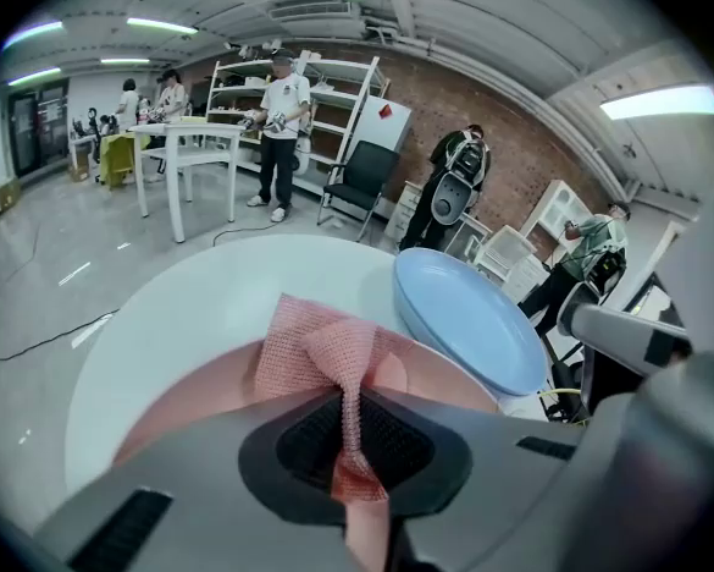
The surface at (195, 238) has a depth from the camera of 3.4 ft.
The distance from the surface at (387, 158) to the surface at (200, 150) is 5.4 ft.
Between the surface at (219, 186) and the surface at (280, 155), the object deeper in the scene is the surface at (219, 186).
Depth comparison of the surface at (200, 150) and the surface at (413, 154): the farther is the surface at (413, 154).
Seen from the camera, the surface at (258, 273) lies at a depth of 0.6 ft.
